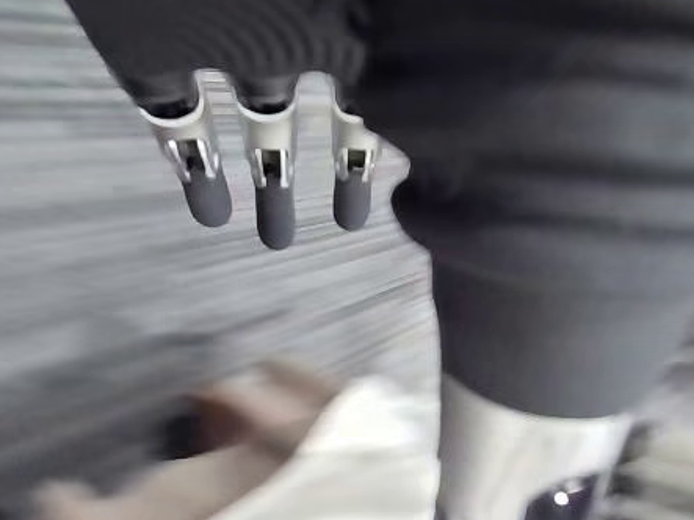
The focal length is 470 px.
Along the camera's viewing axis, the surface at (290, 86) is 13 cm out.
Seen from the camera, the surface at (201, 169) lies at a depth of 15 cm.
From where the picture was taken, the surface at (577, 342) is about 6 cm away.
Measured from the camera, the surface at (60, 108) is 54 cm away.
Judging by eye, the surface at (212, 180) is 16 cm from the camera.
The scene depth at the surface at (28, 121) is 52 cm.
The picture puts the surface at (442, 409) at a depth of 8 cm.
